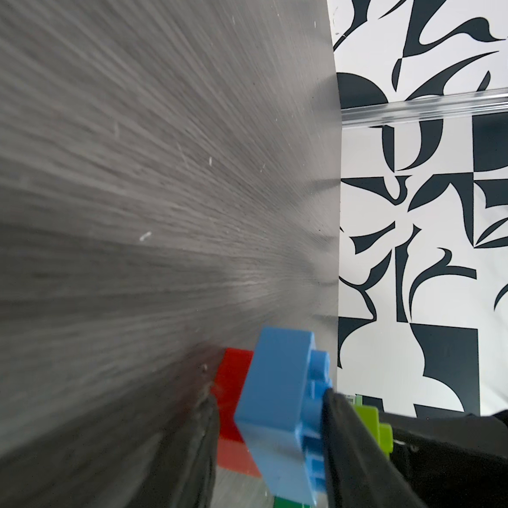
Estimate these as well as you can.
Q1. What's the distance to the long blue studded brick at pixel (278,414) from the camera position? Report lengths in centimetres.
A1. 8.0 cm

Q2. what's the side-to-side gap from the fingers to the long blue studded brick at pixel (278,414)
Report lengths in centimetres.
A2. right by 0.3 cm

